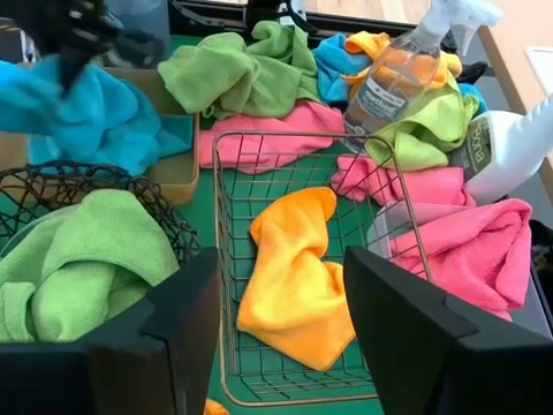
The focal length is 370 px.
| estimated 3D distance, pixel (x=349, y=143) to pixel (x=389, y=146) (mm) | 122 |
| pixel (x=300, y=76) depth value (mm) | 592 |
| larger camera distance pixel (x=108, y=236) or pixel (x=243, y=369) | pixel (x=243, y=369) |
| camera-to-pixel (x=266, y=270) distance (mm) | 416 |
| distance camera to pixel (x=349, y=143) (mm) | 591 |
